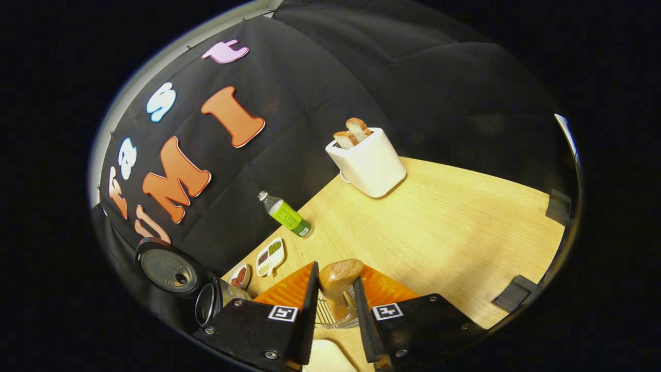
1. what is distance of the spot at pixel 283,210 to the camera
0.445 metres
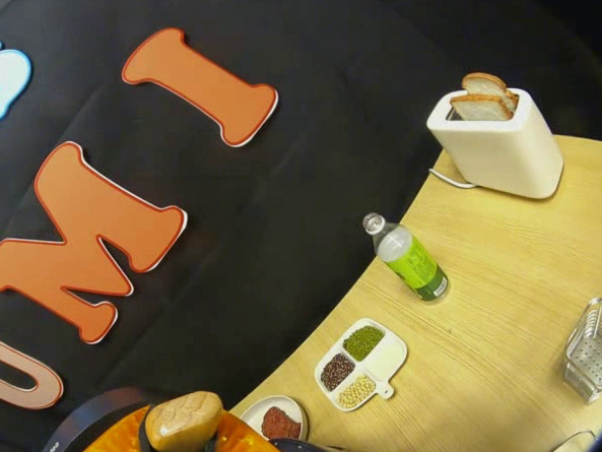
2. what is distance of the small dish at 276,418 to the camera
0.551 metres
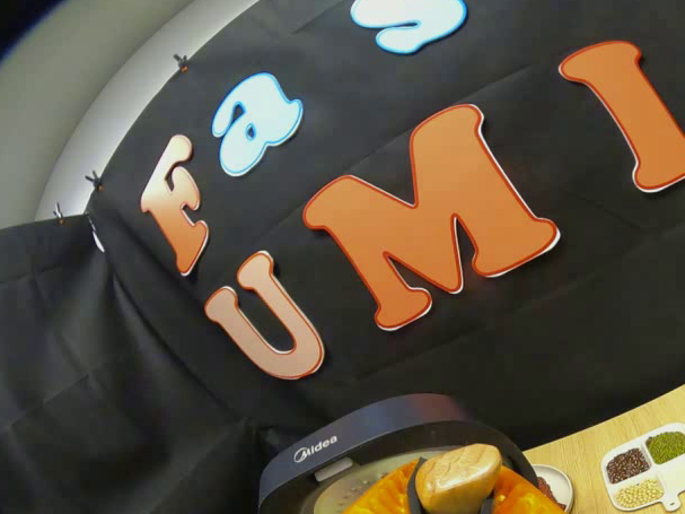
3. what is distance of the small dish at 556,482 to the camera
0.398 metres
